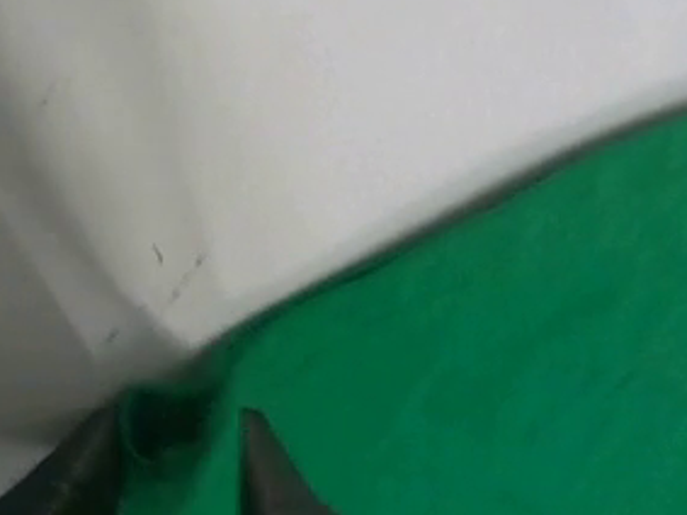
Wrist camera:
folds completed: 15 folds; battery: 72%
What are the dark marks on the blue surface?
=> The surface with the small dark marks is white or pale grey, not blue.
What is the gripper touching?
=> Green fabric
What's the depth of the surface at <139, 283> in this frame, in cm?
=> approx. 13.6 cm
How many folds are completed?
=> 15 folds
How far is the surface at <175, 421> from where the picture was taken, in cm?
=> approx. 15.4 cm
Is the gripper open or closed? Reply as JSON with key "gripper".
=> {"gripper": "open"}
